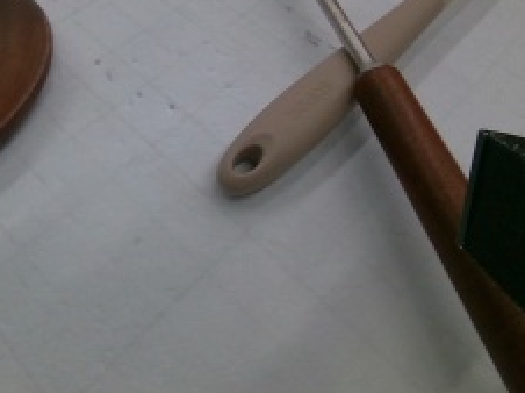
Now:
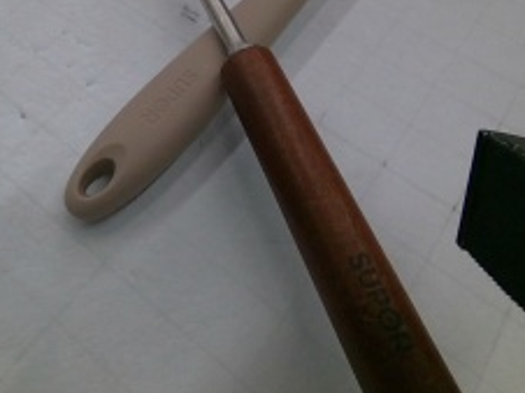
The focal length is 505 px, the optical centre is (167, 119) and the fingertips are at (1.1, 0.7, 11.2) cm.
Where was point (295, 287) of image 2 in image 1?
[410, 271]
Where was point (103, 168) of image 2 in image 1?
[250, 153]
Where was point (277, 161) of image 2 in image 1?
[407, 159]
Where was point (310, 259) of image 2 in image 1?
[436, 241]
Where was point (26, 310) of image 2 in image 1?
[182, 262]
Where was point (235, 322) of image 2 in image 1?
[359, 292]
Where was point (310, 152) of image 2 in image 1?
[437, 152]
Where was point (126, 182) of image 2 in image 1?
[272, 165]
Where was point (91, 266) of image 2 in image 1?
[235, 233]
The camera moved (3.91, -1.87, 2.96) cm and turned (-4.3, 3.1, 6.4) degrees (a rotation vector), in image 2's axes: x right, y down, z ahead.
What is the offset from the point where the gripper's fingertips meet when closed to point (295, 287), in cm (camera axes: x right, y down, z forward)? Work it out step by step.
Same point in image 1: (410, 271)
Lens distortion: small
Without the rotation = (410, 271) rotated by (4.3, -3.1, -6.4) degrees = (386, 202)
Shift in x = 386 - 295 = 91 px
Pixels from centre = 386 - 167 = 219 px
Depth = (focal length * move right - pixels from centre * move ahead) / shift = (505 * 3.91 - 219 * 2.96) / 91 = (1974.55 - 648.24) / 91 = 1326.31 / 91 = 14.6 cm
Right of the camera = (x - centre x) * depth / focal length = (295 - 167) * 14.6 / 505 = 3.7 cm
Down from the camera = (y - centre y) * depth / focal length = (287 - 119) * 14.6 / 505 = 4.9 cm
From the fingertips = (right, down, depth) - fingertips = (3.7, 4.9, 14.6) - (1.1, 0.7, 11.2) = (2.6, 4.2, 3.4) cm
Between the fingers? no
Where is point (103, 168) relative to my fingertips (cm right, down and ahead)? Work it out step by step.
Same point in image 1: (250, 153)
Lens distortion: small
Without the rotation = (250, 153) rotated by (4.3, -3.1, -6.4) degrees = (223, 107)
Shift in x = 223 - 103 = 120 px
Pixels from centre = 223 - 167 = 56 px
Depth = (focal length * move right - pixels from centre * move ahead) / shift = (505 * 3.91 - 56 * 2.96) / 120 = (1974.55 - 165.76) / 120 = 1808.79 / 120 = 15.1 cm
Right of the camera = (x - centre x) * depth / focal length = (103 - 167) * 15.1 / 505 = -1.9 cm
Down from the camera = (y - centre y) * depth / focal length = (168 - 119) * 15.1 / 505 = 1.5 cm
From the fingertips = (right, down, depth) - fingertips = (-1.9, 1.5, 15.1) - (1.1, 0.7, 11.2) = (-3.0, 0.8, 3.9) cm
Between the fingers? no
